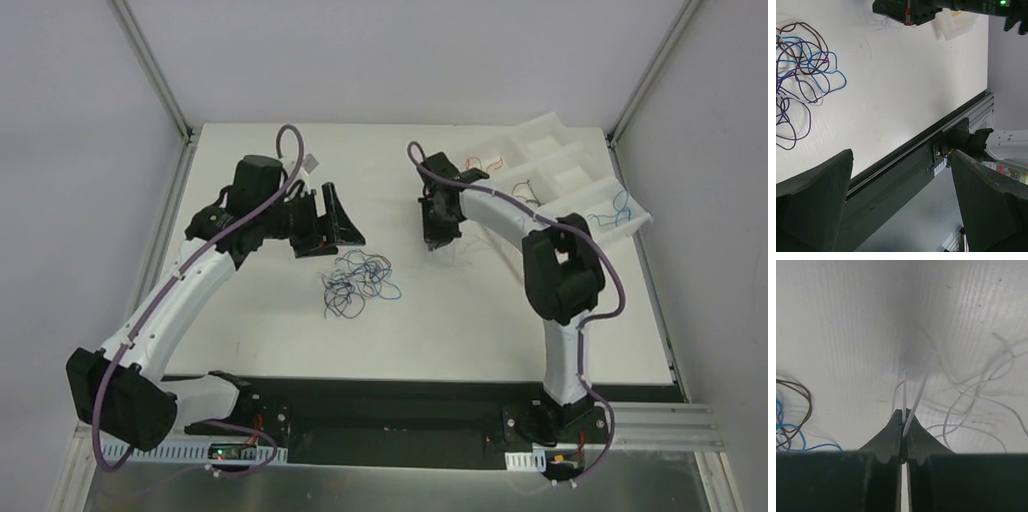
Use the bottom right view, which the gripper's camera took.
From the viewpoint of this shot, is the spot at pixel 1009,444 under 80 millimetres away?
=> no
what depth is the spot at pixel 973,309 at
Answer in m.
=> 0.14
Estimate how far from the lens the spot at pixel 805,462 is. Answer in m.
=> 0.03
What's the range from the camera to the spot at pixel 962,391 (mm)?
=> 170
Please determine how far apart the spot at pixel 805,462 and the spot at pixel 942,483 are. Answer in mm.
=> 22
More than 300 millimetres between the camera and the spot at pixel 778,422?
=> no
